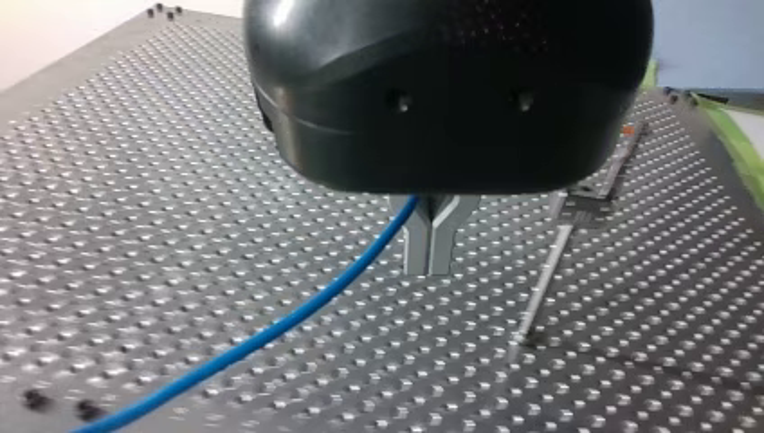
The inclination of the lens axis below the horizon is 36°.
